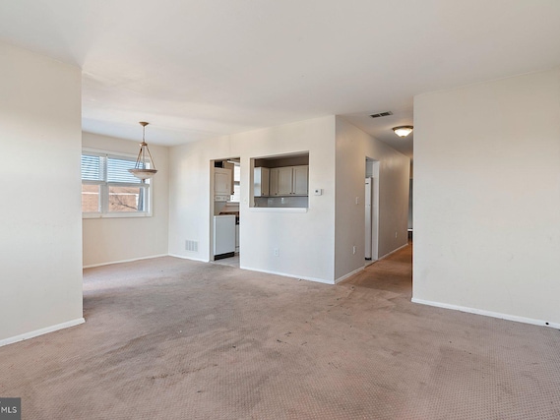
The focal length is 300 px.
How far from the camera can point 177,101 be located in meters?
3.78

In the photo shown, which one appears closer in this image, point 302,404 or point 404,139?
point 302,404

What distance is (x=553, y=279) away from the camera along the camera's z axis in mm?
2955

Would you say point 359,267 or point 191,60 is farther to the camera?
point 359,267

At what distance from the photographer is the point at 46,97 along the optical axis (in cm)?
259

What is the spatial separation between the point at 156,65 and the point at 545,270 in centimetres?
424

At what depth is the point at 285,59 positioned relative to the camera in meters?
2.70

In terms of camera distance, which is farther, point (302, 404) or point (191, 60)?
point (191, 60)

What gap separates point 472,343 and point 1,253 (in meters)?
4.02

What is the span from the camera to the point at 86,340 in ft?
8.13

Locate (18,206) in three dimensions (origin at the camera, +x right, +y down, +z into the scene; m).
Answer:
(-2.23, -0.03, 2.43)

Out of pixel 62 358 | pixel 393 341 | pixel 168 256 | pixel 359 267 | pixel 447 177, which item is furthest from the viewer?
pixel 168 256

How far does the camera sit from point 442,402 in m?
1.80

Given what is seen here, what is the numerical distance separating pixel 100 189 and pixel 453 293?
6.00 meters

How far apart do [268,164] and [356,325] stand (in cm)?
526

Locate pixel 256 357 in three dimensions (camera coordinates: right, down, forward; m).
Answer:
(-0.18, 1.13, 2.26)

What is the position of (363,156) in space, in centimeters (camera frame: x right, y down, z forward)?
(149, -95, 537)

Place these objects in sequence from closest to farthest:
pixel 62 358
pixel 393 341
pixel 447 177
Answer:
pixel 62 358 < pixel 393 341 < pixel 447 177

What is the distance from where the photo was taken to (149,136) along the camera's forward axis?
18.6 ft

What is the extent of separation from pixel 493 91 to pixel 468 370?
9.02 ft

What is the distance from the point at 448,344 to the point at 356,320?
0.81 m

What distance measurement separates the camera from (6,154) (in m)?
2.36

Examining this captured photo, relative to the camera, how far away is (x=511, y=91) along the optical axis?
3129 mm
